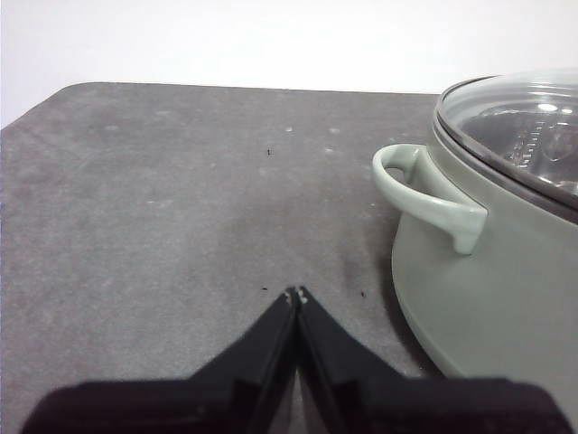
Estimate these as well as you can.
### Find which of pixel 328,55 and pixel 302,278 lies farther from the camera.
Pixel 328,55

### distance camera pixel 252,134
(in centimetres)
56.4 cm

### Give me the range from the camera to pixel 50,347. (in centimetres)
25.7 cm

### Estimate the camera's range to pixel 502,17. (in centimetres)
70.9 cm

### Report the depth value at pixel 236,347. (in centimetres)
9.1 cm

